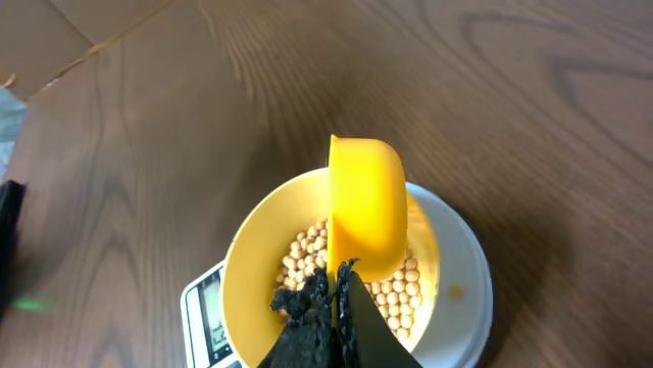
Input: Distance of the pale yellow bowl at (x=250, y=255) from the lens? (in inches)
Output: 8
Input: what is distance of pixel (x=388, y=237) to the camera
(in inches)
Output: 5
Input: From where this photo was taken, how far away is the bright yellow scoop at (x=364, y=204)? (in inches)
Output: 5
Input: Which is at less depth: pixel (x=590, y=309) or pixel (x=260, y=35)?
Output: pixel (x=590, y=309)
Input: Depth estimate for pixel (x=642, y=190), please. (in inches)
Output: 8
